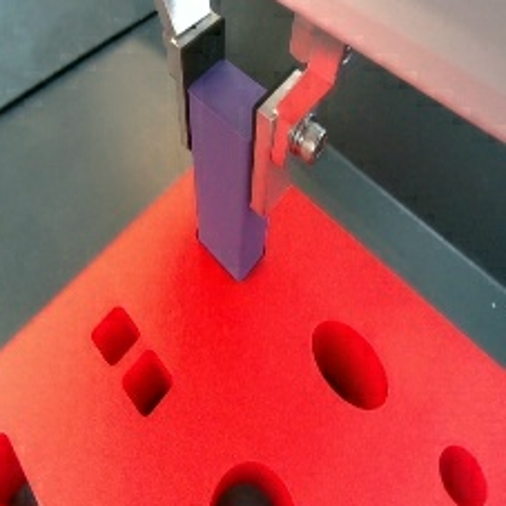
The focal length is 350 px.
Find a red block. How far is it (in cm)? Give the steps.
Pixel: (159, 384)
Opposite edges: (7, 346), (473, 346)
Apparent span = 473 − 7 = 466 px
Real span ≈ 22.2 cm
Distance from the camera = focal length × real span / apparent span = 350 × 22.2 / 466 = 16.7 cm
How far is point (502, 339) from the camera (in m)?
0.216
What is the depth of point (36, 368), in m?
0.160
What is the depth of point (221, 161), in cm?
13.8
